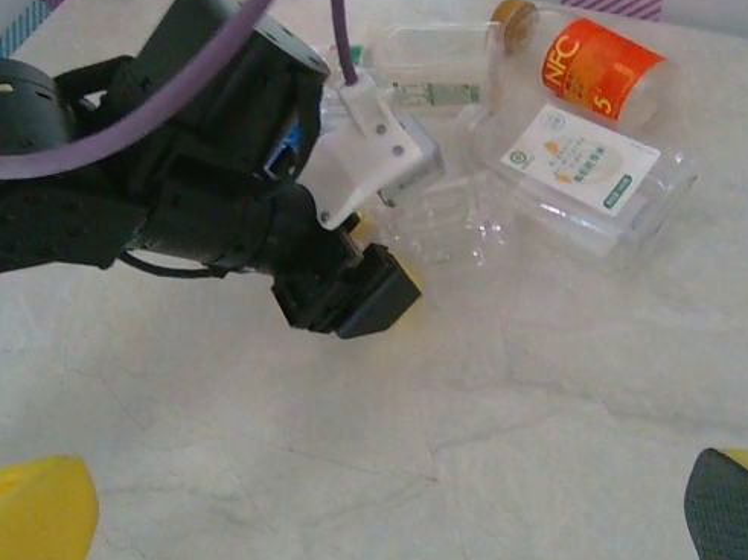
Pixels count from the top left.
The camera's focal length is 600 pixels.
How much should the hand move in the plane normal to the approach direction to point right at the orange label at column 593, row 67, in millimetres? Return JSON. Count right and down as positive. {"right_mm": 150, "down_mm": -7}
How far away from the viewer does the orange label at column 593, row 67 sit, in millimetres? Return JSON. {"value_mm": 431}
